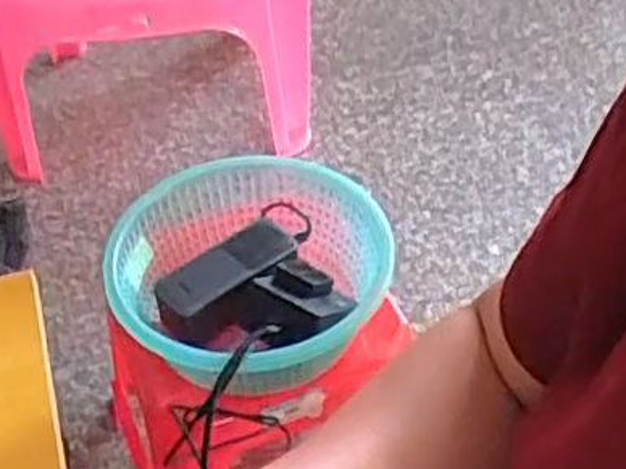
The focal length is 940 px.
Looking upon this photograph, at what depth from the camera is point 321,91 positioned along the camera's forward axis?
1443mm

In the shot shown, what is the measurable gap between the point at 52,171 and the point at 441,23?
0.69 meters

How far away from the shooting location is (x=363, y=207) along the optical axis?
820 millimetres

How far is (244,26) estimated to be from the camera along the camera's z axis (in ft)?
4.05

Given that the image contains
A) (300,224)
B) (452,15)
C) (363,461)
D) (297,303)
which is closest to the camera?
(363,461)

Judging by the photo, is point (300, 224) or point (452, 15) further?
point (452, 15)

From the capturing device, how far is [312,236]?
0.86 metres

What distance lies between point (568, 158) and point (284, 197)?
60.7 cm

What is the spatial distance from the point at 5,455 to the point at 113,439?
0.56m

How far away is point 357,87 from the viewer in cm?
146.1

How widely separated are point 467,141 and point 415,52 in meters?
0.23

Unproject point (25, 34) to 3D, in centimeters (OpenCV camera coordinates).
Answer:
(-35.6, -24.6, 114.1)

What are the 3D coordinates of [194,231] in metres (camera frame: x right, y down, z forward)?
(-0.108, -0.003, 0.841)

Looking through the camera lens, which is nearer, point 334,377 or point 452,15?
point 334,377

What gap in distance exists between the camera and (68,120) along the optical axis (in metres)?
1.40

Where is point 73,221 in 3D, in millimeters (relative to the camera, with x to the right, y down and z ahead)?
(-330, -18, 1271)

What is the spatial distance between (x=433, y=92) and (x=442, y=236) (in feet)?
1.03

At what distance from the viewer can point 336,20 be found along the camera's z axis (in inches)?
62.35

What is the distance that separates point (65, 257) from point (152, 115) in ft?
0.95

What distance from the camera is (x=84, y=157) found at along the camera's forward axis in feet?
4.47

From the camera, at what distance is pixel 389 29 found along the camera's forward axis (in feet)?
5.16

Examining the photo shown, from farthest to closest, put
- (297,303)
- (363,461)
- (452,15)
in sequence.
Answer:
(452,15)
(297,303)
(363,461)
